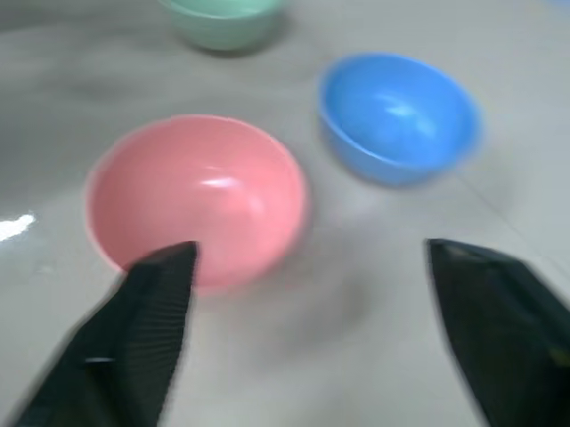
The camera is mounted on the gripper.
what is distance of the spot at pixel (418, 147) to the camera about 32.5 centimetres
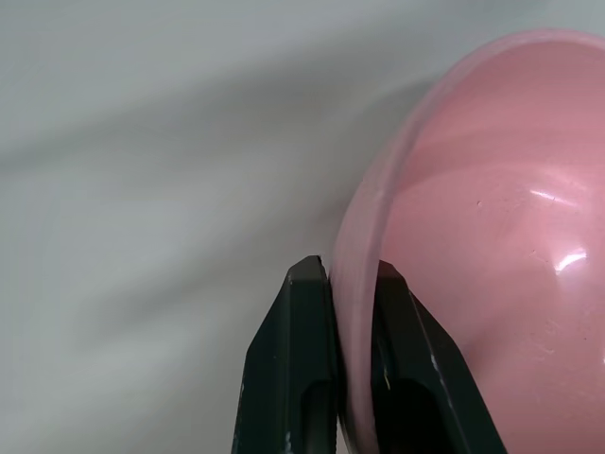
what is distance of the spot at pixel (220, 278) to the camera about 11.9 centimetres
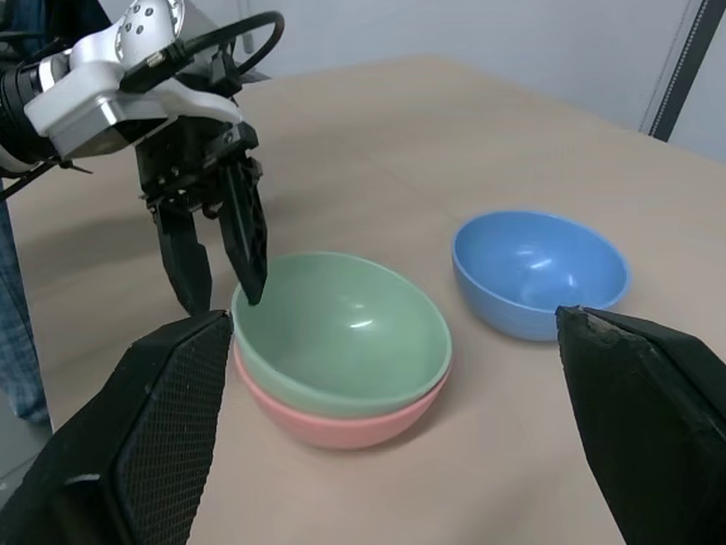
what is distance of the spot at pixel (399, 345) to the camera about 33.4 centimetres
